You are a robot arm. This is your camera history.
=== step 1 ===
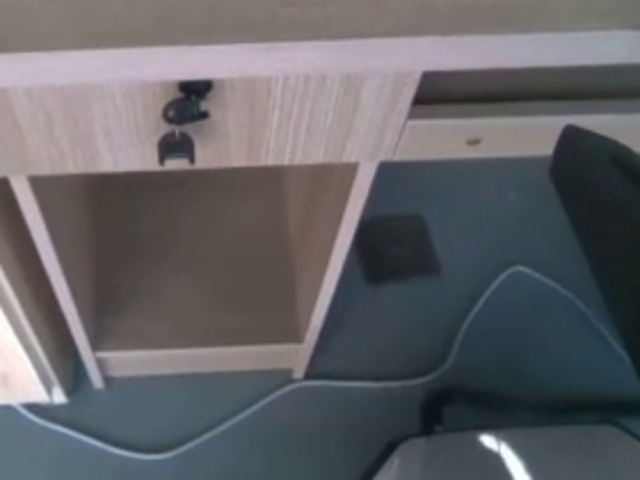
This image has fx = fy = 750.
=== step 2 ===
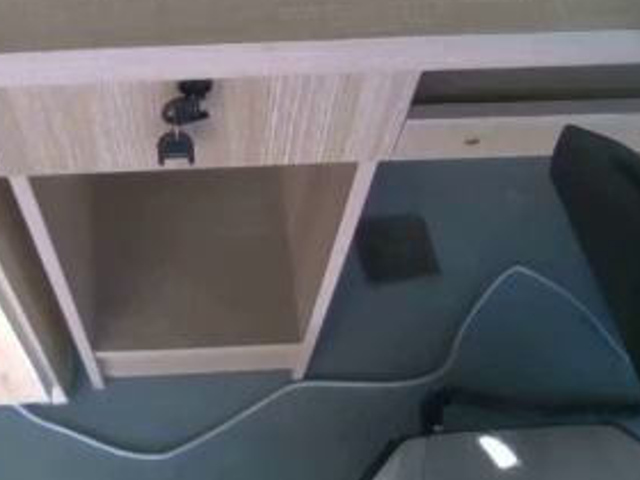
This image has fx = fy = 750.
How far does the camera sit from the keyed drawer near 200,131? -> Roughly 51.6 centimetres from the viewpoint.
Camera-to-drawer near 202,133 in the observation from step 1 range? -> About 51.9 centimetres.
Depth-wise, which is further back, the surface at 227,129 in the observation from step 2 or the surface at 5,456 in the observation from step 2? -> It's the surface at 5,456 in the observation from step 2.
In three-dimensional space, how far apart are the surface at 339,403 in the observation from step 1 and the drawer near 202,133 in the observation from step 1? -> About 64.6 centimetres, straight-line.
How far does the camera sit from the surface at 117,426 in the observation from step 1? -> Somewhere near 102.0 centimetres.
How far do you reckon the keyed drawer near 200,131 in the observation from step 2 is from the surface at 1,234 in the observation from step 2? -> Close to 23.7 centimetres.
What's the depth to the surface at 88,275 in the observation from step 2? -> Estimated at 92.5 centimetres.
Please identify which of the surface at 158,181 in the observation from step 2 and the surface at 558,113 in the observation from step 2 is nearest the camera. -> The surface at 558,113 in the observation from step 2, it seems.
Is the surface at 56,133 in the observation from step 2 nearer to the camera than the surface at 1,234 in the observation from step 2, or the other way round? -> The closer one is the surface at 56,133 in the observation from step 2.
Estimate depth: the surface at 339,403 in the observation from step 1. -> Approximately 108.4 centimetres.
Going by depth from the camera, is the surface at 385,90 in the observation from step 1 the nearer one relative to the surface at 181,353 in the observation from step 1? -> Yes
